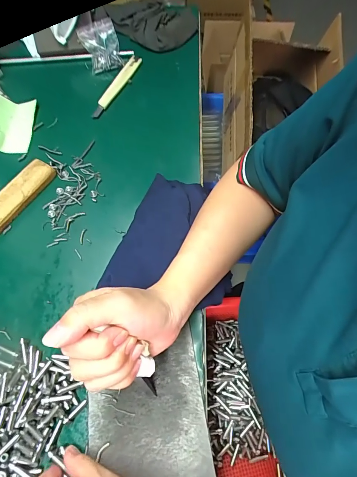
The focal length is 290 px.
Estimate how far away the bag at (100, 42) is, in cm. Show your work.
Opposite edges: (92, 21), (108, 71)
Real span across the line of sight ≈ 8.8 cm
Apparent span = √((108 − 92)² + (71 − 21)²) = 52 px
Depth = focal length × real span ÷ apparent span = 290 × 8.8 ÷ 52 = 49.1 cm
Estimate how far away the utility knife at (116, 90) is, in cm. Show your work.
Opposite edges: (138, 57), (92, 118)
Real span across the line of sight ≈ 12.5 cm
Apparent span = √((138 − 92)² + (118 − 57)²) = 76 px
Depth = focal length × real span ÷ apparent span = 290 × 12.5 ÷ 76 = 47.7 cm
